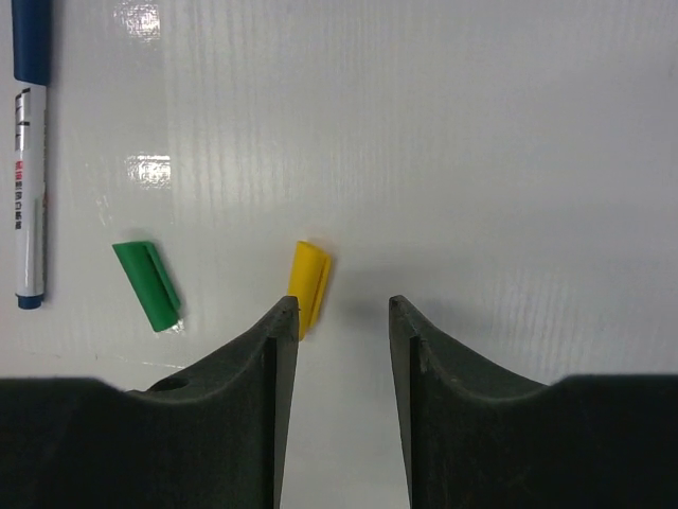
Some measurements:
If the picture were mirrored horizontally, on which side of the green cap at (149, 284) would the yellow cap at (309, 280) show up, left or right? left
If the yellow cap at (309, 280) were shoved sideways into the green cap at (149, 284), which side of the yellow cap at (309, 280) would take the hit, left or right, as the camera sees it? left
